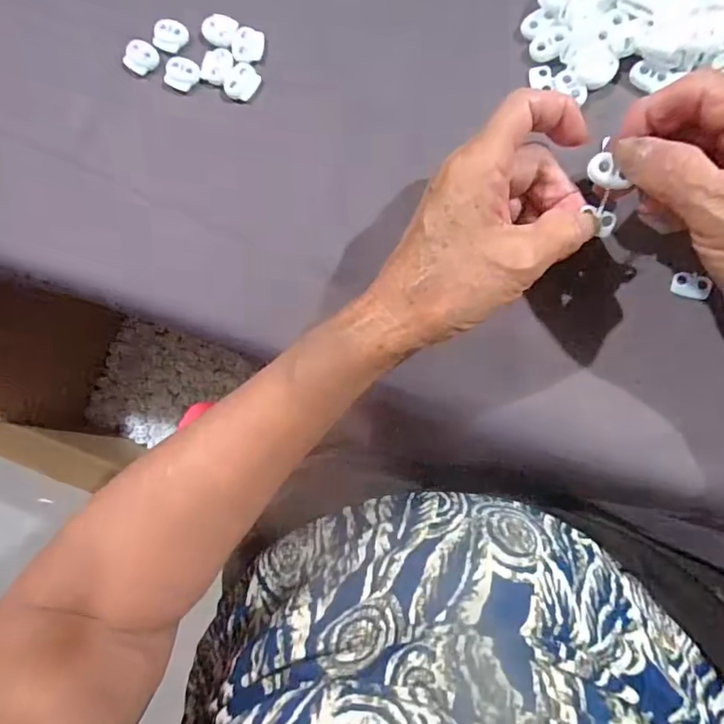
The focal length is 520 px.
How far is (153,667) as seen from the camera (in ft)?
0.88

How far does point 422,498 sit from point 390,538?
43 mm

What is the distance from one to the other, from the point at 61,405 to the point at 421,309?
2.634 ft

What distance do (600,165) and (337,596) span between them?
255 mm

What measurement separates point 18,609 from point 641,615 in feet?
1.01

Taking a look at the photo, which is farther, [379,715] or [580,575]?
[580,575]

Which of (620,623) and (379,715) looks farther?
(620,623)

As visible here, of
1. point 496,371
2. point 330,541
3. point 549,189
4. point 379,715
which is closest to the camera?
point 379,715

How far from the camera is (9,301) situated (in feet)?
2.35

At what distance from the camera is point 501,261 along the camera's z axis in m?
0.22

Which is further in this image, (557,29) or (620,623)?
(557,29)

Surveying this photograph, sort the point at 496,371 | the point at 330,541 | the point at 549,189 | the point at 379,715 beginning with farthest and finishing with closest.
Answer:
the point at 330,541 → the point at 496,371 → the point at 549,189 → the point at 379,715

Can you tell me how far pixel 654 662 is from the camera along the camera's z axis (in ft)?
0.84

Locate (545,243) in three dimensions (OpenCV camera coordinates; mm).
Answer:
(78, -51, 222)

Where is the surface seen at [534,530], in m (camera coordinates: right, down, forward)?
(0.100, 0.098, 0.301)

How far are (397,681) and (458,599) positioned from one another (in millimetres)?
48

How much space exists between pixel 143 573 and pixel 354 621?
106 mm

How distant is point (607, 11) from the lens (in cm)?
29.0

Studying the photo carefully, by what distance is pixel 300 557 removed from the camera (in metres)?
0.33

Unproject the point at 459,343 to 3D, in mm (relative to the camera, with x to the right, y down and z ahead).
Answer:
(53, -10, 285)

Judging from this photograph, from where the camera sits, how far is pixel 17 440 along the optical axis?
637mm

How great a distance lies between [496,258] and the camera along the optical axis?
21.7 cm

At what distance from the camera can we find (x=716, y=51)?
27.8 cm
